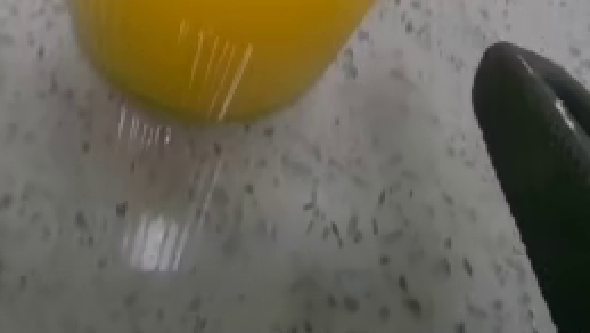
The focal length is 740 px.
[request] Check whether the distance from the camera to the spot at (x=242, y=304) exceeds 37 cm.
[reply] No
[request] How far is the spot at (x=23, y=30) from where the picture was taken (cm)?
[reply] 17.6
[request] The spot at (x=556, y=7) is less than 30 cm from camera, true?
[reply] Yes
